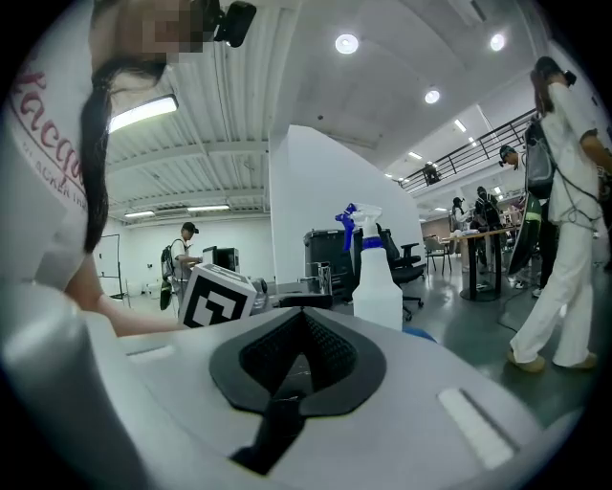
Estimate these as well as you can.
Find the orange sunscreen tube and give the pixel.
There isn't an orange sunscreen tube in this view.

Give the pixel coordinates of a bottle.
<380, 288>

